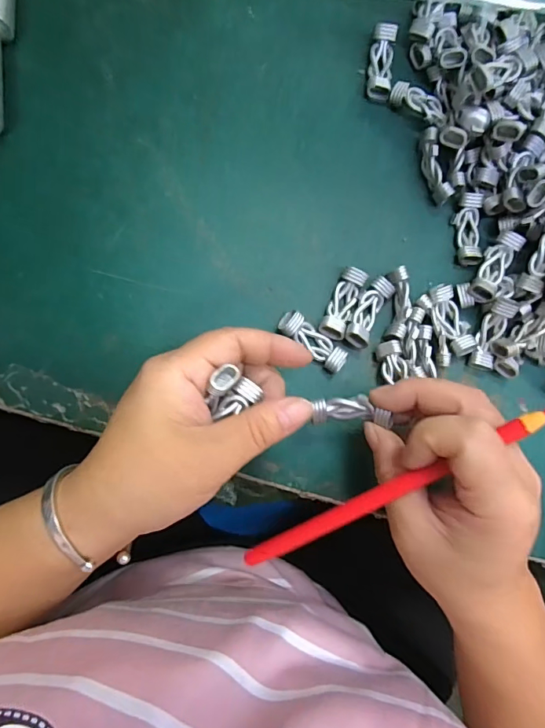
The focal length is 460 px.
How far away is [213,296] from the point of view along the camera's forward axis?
27.5cm

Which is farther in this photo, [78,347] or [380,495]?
[78,347]

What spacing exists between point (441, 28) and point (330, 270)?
0.17 meters

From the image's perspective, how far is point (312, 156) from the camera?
291 millimetres

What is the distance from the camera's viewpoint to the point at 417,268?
0.951 ft

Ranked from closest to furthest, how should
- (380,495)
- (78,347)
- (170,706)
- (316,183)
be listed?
(170,706)
(380,495)
(78,347)
(316,183)

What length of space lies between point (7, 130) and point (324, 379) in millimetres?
234

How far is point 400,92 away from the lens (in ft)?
0.94

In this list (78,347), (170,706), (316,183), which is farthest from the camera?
(316,183)

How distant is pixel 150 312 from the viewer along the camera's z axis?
10.55 inches

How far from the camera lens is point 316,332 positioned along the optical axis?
0.28 metres

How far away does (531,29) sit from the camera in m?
0.30

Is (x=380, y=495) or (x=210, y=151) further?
(x=210, y=151)

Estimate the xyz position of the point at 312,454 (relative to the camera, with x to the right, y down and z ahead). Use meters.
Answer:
(0.024, 0.054, 0.275)

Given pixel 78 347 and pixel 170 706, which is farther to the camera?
pixel 78 347

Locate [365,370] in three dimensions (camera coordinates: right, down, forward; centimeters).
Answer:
(5.7, 0.4, 28.1)

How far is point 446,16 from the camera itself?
293 millimetres

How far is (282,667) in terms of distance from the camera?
231 mm

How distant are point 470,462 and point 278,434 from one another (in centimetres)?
8.2

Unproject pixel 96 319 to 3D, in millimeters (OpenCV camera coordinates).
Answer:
(-102, -26, 265)

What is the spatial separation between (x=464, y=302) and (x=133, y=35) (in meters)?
0.26

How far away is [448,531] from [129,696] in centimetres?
14.9

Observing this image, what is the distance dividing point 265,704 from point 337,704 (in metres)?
0.04
